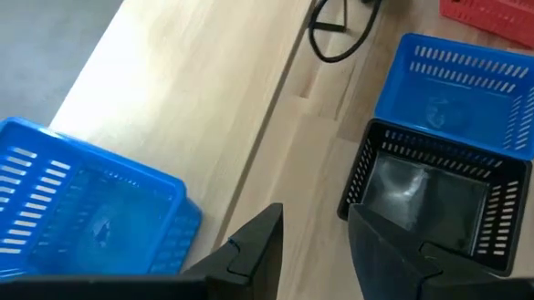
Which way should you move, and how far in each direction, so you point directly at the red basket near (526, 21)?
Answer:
right: 0.252 m, then up: 0.098 m
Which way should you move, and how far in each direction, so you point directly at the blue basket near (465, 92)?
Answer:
right: 0.200 m, then up: 0.018 m
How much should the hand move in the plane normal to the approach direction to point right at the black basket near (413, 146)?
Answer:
right: 0.119 m, then down: 0.034 m
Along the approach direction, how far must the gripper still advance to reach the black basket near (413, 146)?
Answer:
0.216 m
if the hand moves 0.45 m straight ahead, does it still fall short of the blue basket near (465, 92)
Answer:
no
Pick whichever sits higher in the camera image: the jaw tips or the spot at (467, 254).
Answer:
the jaw tips
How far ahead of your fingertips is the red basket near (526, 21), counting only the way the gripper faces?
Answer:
0.273 m
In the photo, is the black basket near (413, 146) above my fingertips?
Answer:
yes
